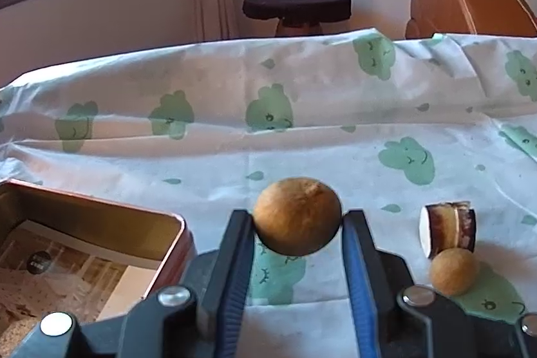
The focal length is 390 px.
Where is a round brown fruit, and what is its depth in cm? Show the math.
Location: (297, 216)
Edges: (252, 217), (341, 217)
Span in the image = 341 - 252 = 89 px
Physical span ≈ 2.6 cm
Depth = focal length × physical span / span in the image = 390 × 2.6 / 89 = 11.4 cm
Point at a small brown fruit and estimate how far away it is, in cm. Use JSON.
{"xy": [454, 270], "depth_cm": 18.0}
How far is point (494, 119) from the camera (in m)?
0.36
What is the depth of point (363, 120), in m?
0.36
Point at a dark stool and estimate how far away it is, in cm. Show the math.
Location: (297, 5)
Edges: (243, 14), (351, 10)
Span in the image = √((351 - 243)² + (14 - 10)²) = 108 px
Physical span ≈ 57.2 cm
Depth = focal length × physical span / span in the image = 390 × 57.2 / 108 = 206.6 cm
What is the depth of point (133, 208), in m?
0.19
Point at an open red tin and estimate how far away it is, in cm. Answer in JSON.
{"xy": [164, 230], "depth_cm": 19.0}
